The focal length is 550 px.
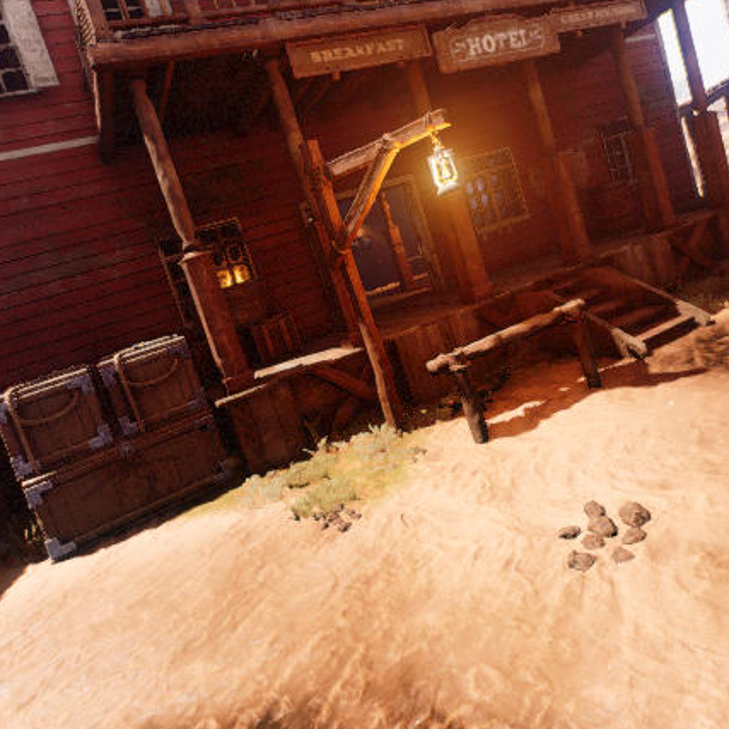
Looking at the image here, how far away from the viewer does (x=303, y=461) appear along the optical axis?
6366mm

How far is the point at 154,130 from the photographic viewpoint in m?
5.85

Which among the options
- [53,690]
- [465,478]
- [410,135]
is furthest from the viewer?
[410,135]

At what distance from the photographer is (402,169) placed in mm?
10270

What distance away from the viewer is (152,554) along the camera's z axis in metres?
5.08

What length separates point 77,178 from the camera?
7914 mm

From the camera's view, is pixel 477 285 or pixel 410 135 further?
pixel 477 285

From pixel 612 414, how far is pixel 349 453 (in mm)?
2640

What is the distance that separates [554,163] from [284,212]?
4393 millimetres

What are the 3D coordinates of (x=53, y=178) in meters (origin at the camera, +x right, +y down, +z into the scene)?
(-4.66, -2.79, 7.79)

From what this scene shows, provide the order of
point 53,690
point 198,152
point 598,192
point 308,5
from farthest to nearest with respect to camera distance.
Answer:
1. point 598,192
2. point 198,152
3. point 308,5
4. point 53,690

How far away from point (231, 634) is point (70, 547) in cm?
307

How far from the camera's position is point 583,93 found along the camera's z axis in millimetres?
12144

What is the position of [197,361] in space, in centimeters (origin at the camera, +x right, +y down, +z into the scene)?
(-238, -6, 762)

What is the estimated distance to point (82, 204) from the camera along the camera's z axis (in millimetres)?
7969

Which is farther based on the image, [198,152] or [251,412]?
[198,152]

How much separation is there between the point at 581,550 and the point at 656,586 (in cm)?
47

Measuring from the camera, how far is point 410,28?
6606 millimetres

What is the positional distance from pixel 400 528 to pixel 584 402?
2.53 m

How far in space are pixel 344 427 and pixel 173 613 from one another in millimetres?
3306

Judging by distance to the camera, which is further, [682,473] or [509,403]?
[509,403]

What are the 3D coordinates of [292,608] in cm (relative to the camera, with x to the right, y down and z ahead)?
(-47, 157, 360)

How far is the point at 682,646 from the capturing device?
2.49m
